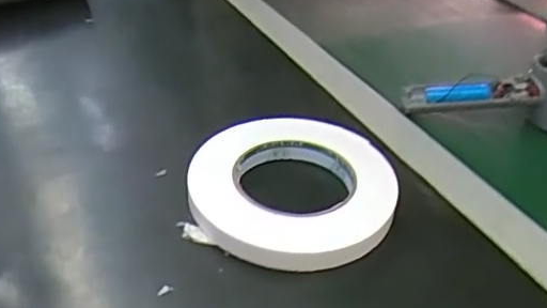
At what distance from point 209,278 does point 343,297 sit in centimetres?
7.5

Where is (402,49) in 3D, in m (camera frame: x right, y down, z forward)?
(0.136, -0.110, 0.663)

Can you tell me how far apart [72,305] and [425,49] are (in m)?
0.461

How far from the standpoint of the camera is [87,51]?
0.701m

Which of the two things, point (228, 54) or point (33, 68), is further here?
point (33, 68)

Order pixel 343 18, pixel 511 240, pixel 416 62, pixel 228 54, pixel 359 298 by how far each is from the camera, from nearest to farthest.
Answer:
1. pixel 359 298
2. pixel 511 240
3. pixel 228 54
4. pixel 416 62
5. pixel 343 18

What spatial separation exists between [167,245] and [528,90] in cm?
31.1

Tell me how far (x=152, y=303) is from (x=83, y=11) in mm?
396

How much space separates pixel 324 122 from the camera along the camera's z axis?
0.444 metres

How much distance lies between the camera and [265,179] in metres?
0.444

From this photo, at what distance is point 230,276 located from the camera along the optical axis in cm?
35.9

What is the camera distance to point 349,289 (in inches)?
13.77

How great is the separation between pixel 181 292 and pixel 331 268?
8.7 cm

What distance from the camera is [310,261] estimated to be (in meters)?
0.362

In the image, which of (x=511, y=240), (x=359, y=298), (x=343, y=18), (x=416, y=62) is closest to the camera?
(x=359, y=298)

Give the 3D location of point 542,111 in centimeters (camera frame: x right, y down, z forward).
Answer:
(21.0, -3.3, 49.4)

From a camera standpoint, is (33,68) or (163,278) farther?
(33,68)

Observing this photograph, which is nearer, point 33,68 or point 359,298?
point 359,298

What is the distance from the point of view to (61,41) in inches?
26.68

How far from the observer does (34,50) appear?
67.8 centimetres

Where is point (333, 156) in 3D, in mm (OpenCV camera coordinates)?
(42, 2, 434)

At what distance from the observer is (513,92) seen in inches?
20.02

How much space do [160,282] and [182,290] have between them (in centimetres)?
1.3
